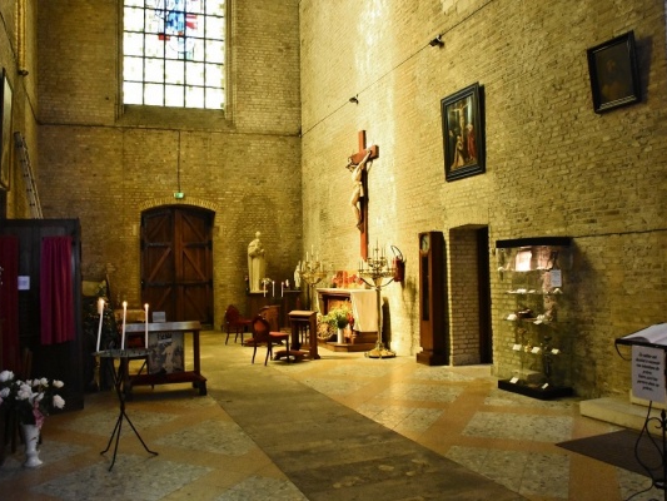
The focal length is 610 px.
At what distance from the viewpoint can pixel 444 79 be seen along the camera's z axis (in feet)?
31.4

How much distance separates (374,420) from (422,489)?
1.95 metres

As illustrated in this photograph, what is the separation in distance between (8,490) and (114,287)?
10.8 m

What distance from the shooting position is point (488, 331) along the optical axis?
961cm

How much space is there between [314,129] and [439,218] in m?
6.70

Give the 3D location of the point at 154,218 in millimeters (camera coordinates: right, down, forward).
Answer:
(-4592, -819, 15465)

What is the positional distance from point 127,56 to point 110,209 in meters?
4.08

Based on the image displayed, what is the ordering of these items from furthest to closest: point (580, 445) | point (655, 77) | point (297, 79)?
1. point (297, 79)
2. point (655, 77)
3. point (580, 445)

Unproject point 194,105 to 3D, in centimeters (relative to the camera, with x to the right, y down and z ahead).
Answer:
(-372, -387, 1615)

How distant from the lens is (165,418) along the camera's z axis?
20.9ft

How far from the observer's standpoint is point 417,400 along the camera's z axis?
6982mm

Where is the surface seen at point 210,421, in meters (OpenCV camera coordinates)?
(-1.26, 1.75, 6.19)

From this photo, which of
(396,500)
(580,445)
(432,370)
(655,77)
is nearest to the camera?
(396,500)

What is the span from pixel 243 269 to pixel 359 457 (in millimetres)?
11208

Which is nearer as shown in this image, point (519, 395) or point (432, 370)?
point (519, 395)

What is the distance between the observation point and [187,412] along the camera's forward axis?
6.61m

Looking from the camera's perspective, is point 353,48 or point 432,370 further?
point 353,48

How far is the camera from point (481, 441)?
5.32 m

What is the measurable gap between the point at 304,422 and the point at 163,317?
2894 mm

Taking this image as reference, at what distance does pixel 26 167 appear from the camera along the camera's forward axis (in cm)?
1084

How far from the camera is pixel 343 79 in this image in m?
13.6

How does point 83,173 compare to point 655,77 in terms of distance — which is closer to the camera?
point 655,77

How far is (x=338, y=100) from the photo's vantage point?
13889 mm
